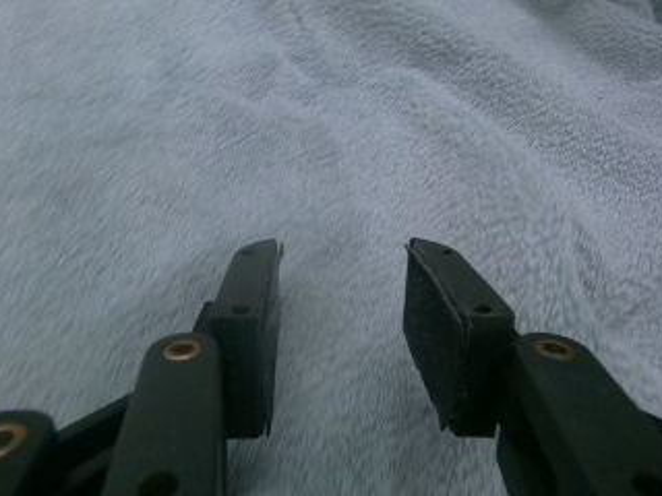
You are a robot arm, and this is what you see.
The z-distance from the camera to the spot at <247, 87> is 17 centimetres.
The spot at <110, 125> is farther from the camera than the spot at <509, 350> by 8 centimetres.
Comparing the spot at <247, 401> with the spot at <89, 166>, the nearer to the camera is the spot at <247, 401>.
